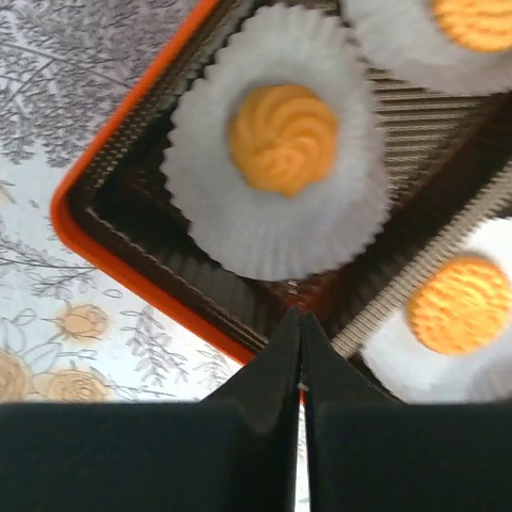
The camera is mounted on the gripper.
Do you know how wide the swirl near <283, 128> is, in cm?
4 centimetres
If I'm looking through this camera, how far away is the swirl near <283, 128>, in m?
0.16 metres
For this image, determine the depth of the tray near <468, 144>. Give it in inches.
7 inches
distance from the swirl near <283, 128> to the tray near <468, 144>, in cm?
7 centimetres
